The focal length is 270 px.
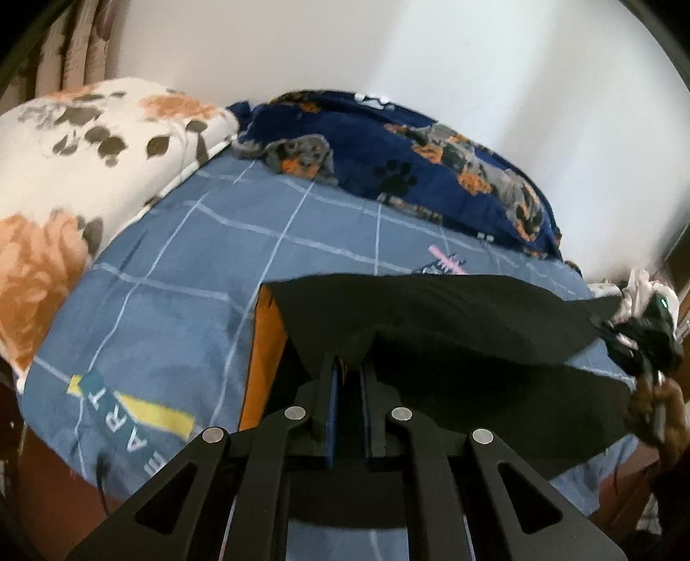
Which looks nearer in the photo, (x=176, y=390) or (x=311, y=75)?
(x=176, y=390)

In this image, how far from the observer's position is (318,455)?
0.063 metres

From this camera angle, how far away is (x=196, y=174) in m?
0.365

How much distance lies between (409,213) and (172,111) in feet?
1.611

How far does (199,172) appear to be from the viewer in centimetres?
36.8

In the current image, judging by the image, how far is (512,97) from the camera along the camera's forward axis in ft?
1.375

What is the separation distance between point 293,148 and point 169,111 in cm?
25.6

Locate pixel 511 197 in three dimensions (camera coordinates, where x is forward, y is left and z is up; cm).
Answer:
(45.9, -35.2, 20.0)

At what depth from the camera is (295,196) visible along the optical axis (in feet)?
1.273

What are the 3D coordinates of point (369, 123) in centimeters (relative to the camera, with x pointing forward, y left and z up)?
(42.3, -4.5, 31.4)

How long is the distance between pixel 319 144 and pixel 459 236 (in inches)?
12.16

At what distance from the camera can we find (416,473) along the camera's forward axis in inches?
2.04

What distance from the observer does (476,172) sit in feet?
1.476

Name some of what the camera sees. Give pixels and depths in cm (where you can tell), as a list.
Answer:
- black pants [453, 311]
- bed [181, 268]: 23.7 cm

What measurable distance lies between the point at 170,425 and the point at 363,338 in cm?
15.7

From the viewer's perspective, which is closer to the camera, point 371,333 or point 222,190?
point 371,333

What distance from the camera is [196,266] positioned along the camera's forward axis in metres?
0.246

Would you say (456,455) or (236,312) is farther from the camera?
(236,312)
